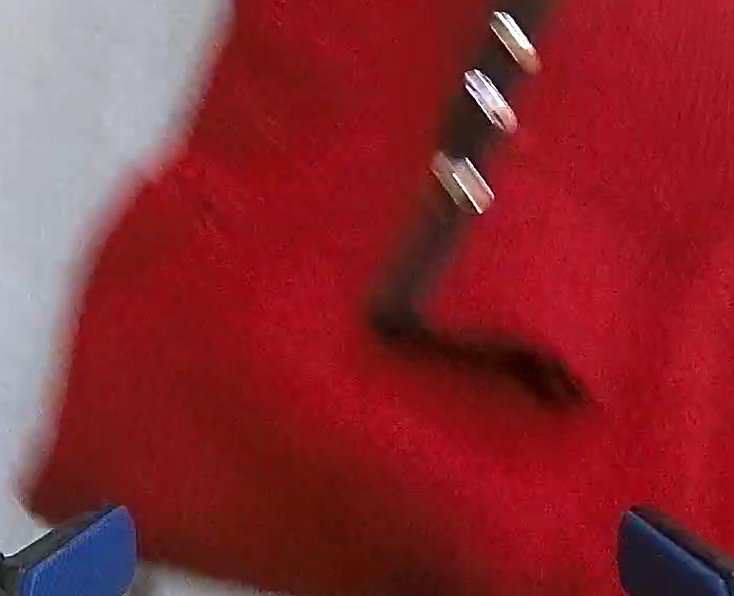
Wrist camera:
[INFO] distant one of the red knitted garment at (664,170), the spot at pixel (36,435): The red knitted garment at (664,170)
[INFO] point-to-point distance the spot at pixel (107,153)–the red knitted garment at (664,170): 20 cm
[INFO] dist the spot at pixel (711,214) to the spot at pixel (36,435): 24 cm
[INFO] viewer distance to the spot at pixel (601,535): 20 cm
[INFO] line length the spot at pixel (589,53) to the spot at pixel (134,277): 18 cm
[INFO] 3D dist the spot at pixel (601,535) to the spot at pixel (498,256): 9 cm
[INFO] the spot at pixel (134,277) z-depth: 23 cm
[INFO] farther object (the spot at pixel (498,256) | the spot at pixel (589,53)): The spot at pixel (589,53)
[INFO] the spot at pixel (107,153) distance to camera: 26 cm
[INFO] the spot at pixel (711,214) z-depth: 26 cm
